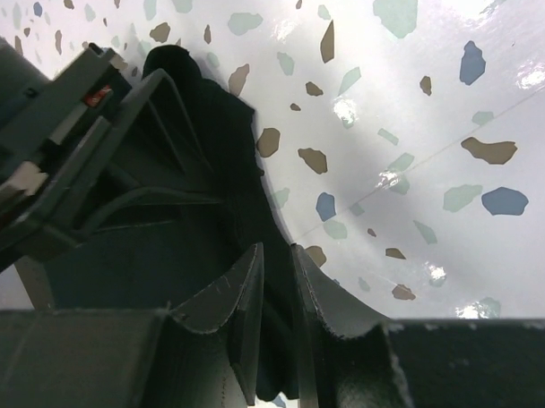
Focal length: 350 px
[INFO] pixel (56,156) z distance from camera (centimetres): 13
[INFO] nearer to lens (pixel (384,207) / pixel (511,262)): pixel (511,262)
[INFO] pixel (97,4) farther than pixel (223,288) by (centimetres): 17
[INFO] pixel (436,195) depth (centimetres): 15
